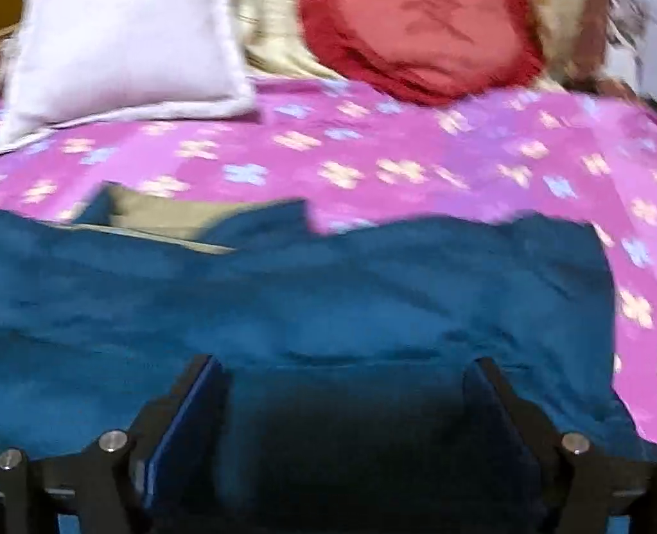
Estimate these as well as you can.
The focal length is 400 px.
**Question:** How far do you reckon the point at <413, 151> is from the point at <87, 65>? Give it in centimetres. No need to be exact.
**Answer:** approx 46 centimeters

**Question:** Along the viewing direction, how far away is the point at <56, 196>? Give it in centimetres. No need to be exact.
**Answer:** About 34 centimeters from the camera.

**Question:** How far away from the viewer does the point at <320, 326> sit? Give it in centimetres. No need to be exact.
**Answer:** I'd say 15 centimeters.

